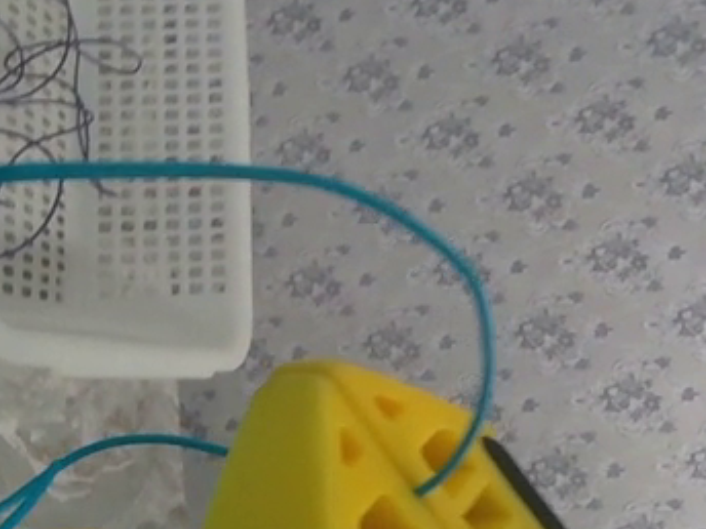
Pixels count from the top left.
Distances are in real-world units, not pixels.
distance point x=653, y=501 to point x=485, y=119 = 346 millimetres.
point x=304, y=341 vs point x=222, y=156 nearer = Point x=222, y=156.
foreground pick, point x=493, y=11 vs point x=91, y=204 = Point x=91, y=204.
